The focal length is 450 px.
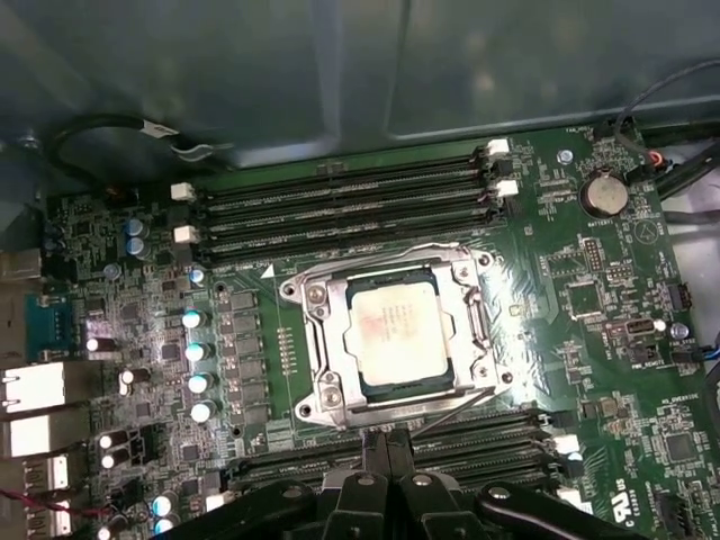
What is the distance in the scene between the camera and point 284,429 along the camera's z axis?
20.3cm

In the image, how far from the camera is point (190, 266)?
211 mm

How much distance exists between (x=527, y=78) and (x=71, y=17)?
0.530 ft

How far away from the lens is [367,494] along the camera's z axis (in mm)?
100

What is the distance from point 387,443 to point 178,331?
0.392 feet

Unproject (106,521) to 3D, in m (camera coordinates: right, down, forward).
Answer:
(-0.109, 0.106, 0.190)

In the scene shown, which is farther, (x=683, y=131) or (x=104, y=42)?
(x=683, y=131)

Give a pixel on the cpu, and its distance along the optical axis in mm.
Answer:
(396,339), 203 mm

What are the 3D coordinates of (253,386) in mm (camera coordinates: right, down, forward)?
(-47, 50, 200)

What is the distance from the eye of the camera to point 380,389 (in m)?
0.20

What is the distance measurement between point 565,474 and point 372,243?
0.13m

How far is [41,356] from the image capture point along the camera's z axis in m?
0.20

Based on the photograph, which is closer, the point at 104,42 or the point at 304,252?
the point at 104,42

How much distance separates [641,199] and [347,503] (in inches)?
8.46

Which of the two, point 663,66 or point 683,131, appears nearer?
point 663,66

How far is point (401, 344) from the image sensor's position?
0.664 feet

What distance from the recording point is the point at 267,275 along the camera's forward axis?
0.21m

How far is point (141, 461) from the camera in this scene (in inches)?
7.47
